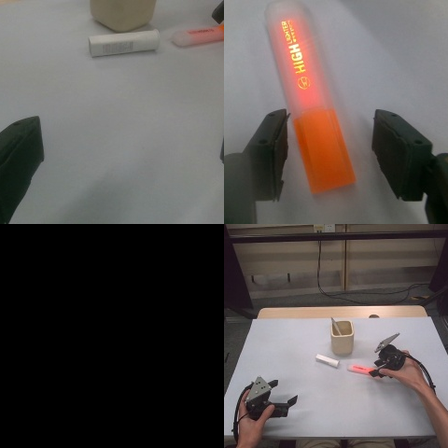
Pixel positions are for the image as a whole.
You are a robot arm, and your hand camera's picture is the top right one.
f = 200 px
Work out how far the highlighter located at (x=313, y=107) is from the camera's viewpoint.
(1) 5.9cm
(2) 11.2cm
2
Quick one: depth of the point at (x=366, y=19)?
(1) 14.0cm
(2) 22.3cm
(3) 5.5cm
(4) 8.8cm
1
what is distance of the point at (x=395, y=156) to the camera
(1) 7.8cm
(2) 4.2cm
1
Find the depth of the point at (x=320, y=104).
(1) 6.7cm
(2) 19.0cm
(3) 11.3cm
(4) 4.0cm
3
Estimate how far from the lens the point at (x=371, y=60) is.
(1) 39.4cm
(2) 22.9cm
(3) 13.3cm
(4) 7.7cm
3
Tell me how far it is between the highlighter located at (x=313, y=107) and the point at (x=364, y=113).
3.2cm
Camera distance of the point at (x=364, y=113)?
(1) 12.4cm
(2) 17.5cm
1
